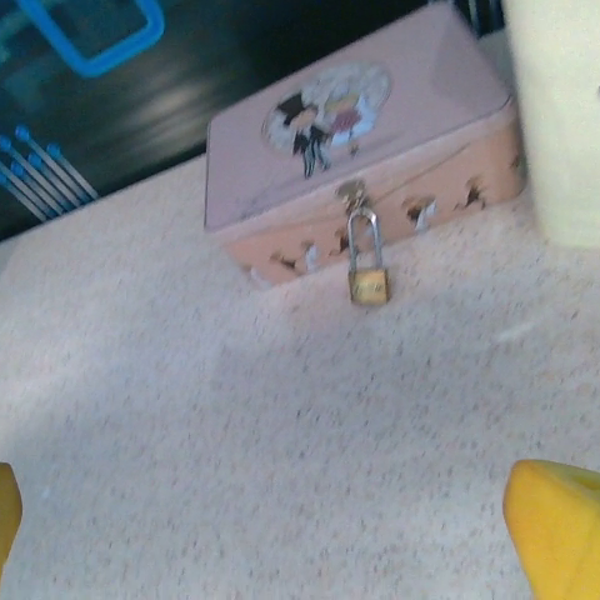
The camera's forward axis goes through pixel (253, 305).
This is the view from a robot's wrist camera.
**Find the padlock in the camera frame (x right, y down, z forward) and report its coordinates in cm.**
(8.9, -1.8, 37.9)

